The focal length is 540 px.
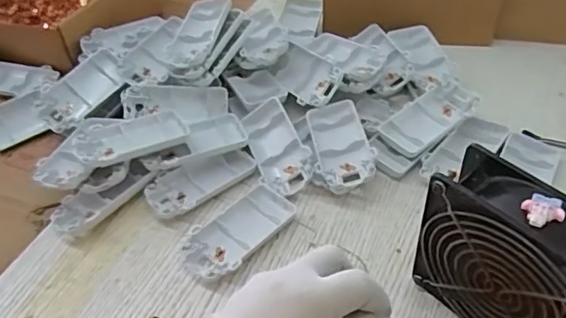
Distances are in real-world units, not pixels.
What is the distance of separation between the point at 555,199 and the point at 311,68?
0.290m

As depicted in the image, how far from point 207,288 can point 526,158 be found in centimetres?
28.7

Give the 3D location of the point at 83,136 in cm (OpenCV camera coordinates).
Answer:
(-17.2, -1.9, 46.3)

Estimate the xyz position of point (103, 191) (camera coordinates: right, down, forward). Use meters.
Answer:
(-0.153, 0.028, 0.457)

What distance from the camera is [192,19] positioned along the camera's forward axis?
543 mm

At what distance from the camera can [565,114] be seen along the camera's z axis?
503mm

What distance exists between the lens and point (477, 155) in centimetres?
33.4

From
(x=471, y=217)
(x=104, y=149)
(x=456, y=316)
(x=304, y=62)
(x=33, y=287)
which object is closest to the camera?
(x=471, y=217)

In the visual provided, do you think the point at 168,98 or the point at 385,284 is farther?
the point at 168,98

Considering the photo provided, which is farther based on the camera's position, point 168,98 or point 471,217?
point 168,98

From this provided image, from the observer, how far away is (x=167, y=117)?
0.487m

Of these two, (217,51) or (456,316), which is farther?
(217,51)

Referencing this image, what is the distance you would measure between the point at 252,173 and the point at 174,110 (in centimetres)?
9.7

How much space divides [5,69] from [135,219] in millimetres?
289

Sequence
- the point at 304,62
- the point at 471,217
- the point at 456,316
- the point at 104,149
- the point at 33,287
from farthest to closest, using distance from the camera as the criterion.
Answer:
1. the point at 304,62
2. the point at 104,149
3. the point at 33,287
4. the point at 456,316
5. the point at 471,217

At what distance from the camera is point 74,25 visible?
22.67 inches

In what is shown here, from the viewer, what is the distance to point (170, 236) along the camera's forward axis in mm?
453

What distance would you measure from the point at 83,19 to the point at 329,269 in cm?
42.0

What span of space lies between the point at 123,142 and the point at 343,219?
0.206m

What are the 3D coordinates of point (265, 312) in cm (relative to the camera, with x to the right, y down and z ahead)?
(-1.0, 8.6, 30.2)

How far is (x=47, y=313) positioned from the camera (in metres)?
0.405

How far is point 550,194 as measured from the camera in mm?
294

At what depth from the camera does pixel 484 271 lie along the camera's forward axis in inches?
12.79
